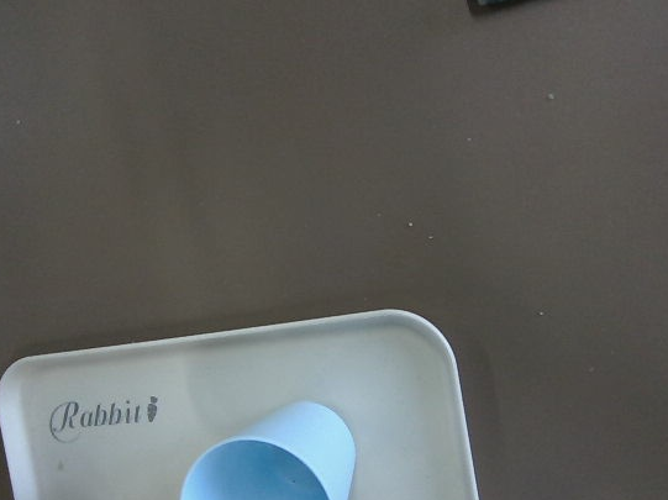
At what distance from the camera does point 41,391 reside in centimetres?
38.5

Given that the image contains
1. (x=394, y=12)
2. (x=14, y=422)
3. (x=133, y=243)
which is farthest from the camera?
(x=14, y=422)

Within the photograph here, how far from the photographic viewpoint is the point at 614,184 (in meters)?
0.288

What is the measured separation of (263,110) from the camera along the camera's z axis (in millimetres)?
334

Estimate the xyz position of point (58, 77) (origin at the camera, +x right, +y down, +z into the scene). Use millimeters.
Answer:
(-178, -112, 368)

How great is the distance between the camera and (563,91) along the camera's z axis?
0.291m

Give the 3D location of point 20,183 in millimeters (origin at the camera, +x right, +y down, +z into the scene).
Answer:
(-211, -45, 381)

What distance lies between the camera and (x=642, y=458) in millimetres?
292

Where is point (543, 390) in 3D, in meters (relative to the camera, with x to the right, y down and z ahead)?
(0.111, 0.074, 0.302)

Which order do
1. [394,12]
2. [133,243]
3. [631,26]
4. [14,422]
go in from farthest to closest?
1. [14,422]
2. [133,243]
3. [394,12]
4. [631,26]

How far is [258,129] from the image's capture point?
1.099ft

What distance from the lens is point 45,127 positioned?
0.374 metres

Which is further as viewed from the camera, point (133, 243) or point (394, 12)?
point (133, 243)

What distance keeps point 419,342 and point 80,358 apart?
22.3 cm

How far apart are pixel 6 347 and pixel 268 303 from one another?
19.9 cm

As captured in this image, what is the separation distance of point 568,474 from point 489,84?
21.0cm

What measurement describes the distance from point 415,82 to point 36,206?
0.853ft

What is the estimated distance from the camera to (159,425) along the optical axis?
36.3 centimetres

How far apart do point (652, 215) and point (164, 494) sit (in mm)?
329

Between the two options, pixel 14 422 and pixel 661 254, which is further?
pixel 14 422

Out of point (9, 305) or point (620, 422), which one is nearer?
point (620, 422)

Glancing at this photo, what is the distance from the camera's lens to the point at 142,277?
361mm

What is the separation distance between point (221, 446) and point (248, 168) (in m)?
0.158
